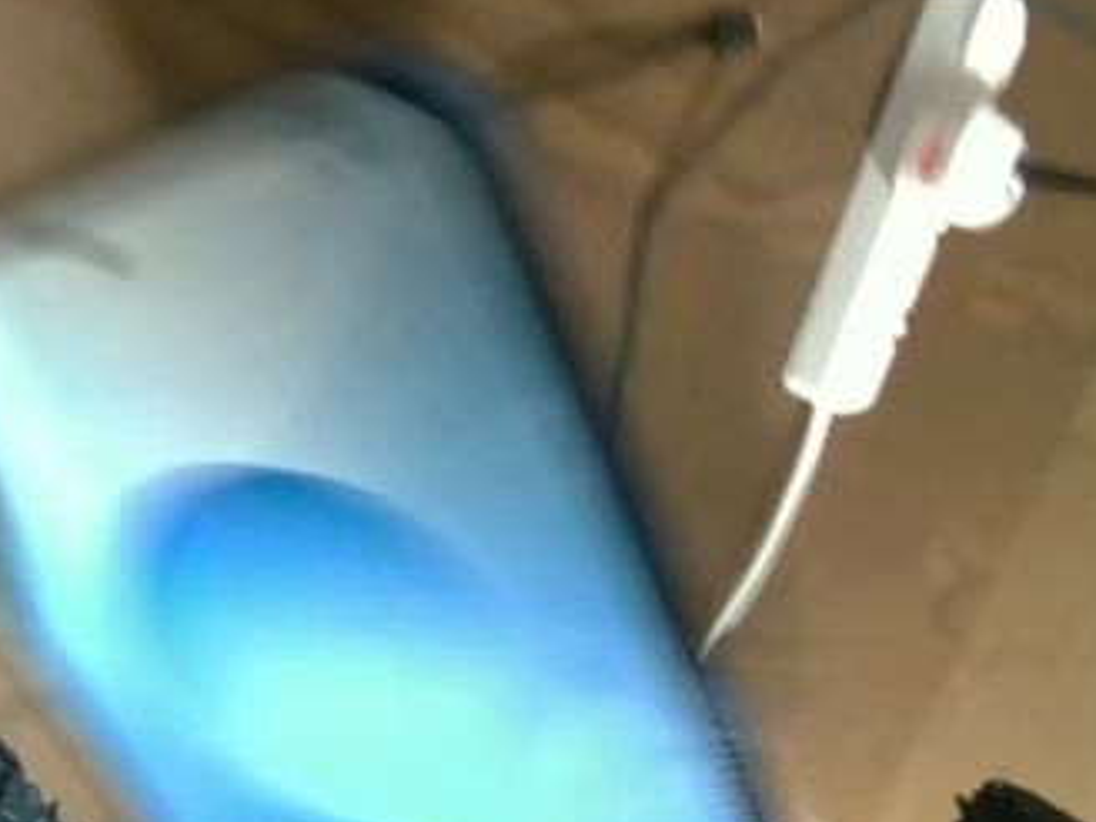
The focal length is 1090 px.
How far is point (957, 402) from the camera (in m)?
0.69
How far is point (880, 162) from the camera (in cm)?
49.5
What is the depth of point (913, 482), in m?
0.69
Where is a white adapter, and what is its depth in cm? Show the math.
Pixel: (937, 185)
Edges: (860, 176), (991, 226)
Size in the image = √((991 − 860)² + (226 − 176)²) = 140 px
True size ≈ 6.2 cm
Distance = focal length × true size / size in the image = 1090 × 6.2 / 140 = 48.3 cm
